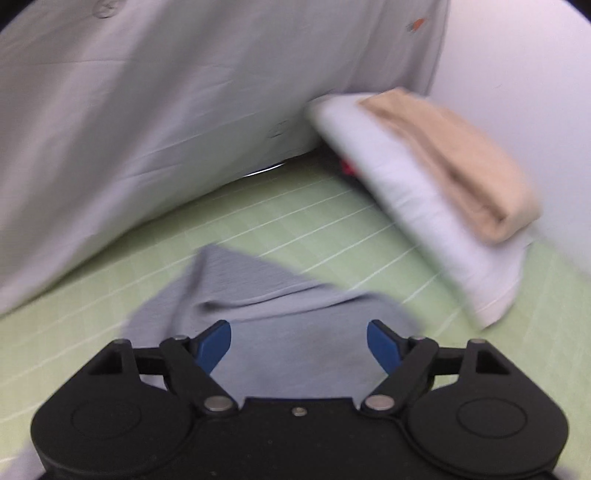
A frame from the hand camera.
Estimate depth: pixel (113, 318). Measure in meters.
0.254
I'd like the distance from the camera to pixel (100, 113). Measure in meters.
0.177
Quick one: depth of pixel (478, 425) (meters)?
0.041
